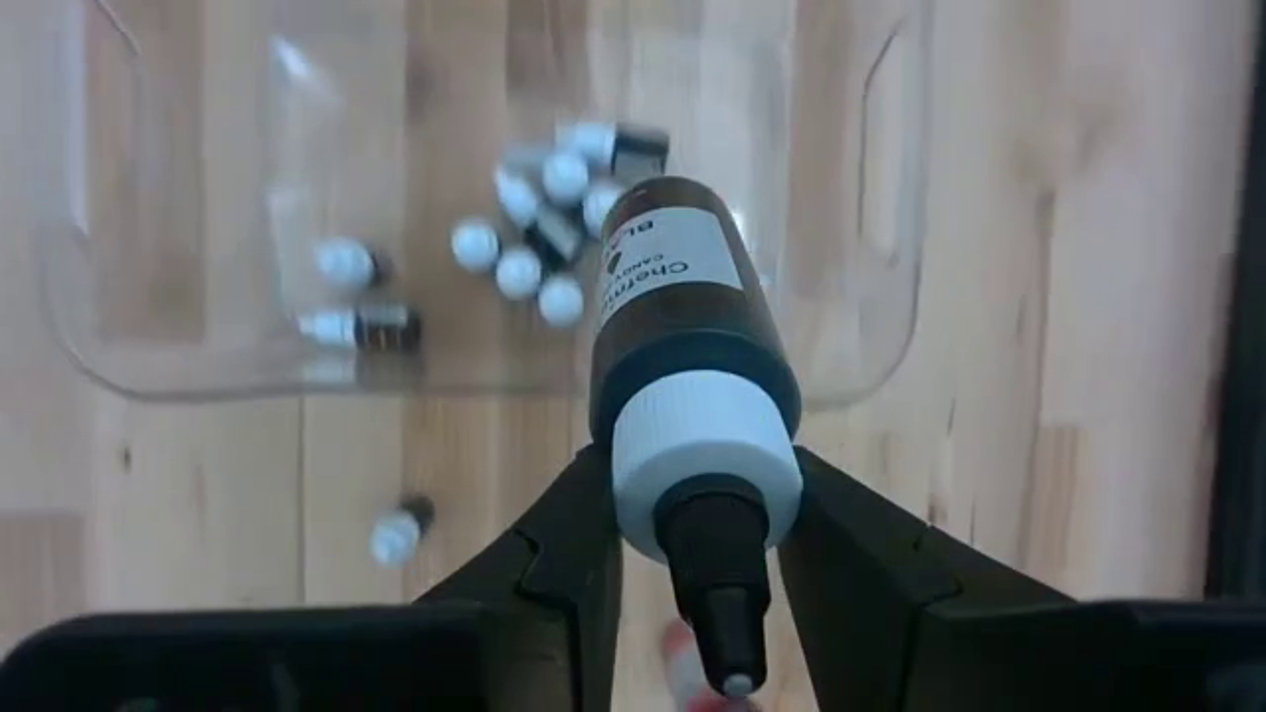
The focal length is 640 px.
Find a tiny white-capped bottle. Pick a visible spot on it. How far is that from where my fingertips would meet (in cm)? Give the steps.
Where the fingertips would meet: pixel (696, 468), depth: about 10.9 cm
Tiny white-capped bottle: pixel (477, 240), depth: about 25.9 cm
Ahead = object depth - fingertip depth = 25.9 - 10.9 = 15.0 cm
Right of the fingertips: about -7.4 cm
Down from the fingertips: about -6.6 cm
Straight-line distance = sqrt(ahead^2 + right^2 + down^2) = sqrt(15.0^2 + (-7.4)^2 + (-6.6)^2) = 18.0 cm
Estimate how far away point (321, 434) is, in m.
0.290
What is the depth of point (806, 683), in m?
0.318
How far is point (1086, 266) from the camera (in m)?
0.316
